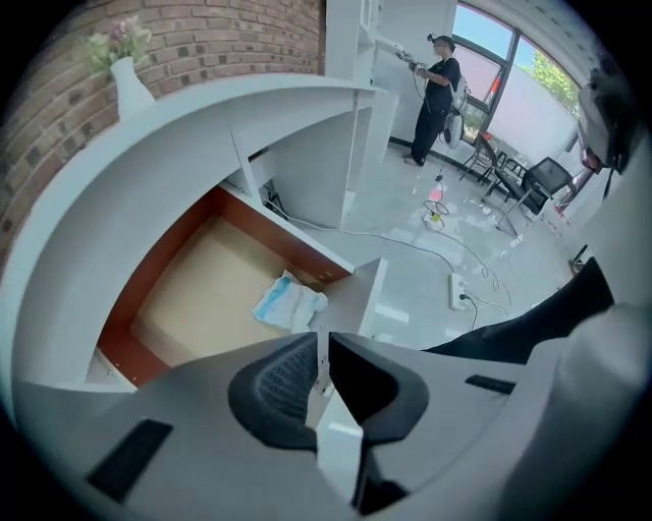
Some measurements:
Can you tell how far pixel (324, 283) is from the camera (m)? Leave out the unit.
0.316
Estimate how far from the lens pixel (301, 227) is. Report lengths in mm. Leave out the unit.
1015
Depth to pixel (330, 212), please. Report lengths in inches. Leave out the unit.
36.0
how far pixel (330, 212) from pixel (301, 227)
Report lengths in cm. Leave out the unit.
23.2
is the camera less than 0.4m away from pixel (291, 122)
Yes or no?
Yes.
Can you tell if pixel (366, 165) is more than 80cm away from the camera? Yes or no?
Yes.
